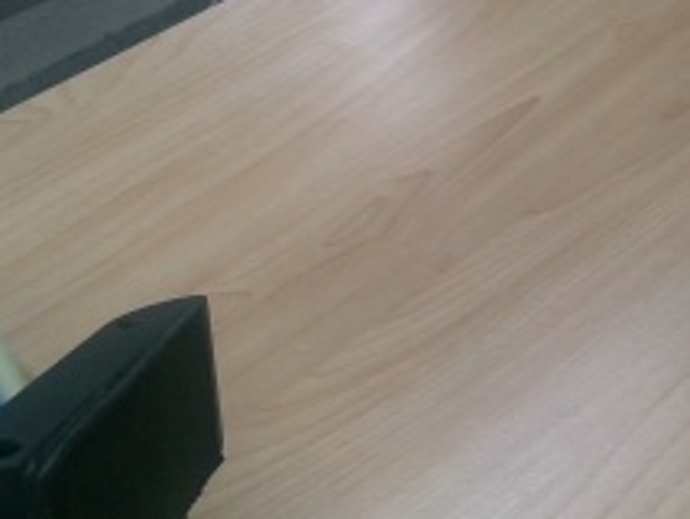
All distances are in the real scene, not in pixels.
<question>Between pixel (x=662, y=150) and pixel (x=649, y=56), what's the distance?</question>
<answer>6.8 centimetres</answer>
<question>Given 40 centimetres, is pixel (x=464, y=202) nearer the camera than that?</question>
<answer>Yes</answer>
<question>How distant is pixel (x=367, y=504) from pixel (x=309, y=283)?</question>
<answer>9.8 centimetres</answer>
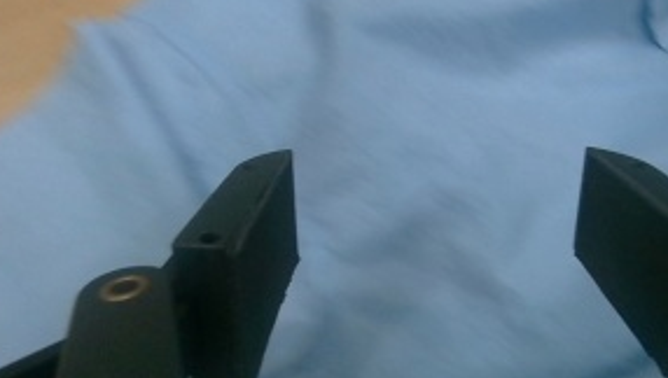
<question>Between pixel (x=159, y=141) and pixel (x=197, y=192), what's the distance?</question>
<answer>2.5 centimetres</answer>
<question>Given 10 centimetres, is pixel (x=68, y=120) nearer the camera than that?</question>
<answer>No</answer>
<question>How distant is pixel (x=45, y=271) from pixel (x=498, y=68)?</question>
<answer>16.6 centimetres</answer>
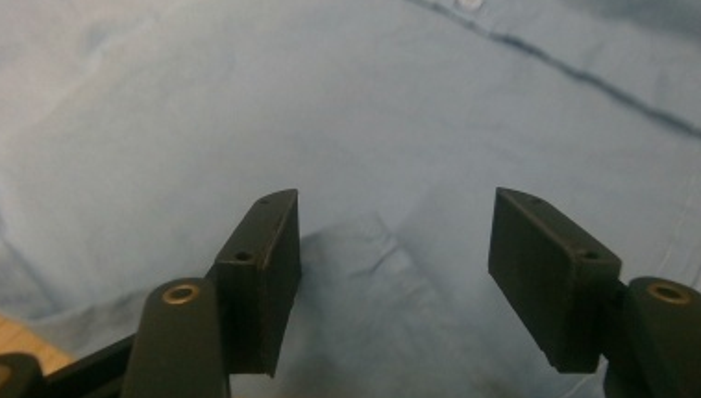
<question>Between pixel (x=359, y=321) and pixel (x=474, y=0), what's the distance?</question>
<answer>16.4 centimetres</answer>
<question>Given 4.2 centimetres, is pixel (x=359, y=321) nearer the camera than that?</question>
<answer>No</answer>
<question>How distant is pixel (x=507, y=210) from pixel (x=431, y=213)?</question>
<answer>4.8 centimetres</answer>
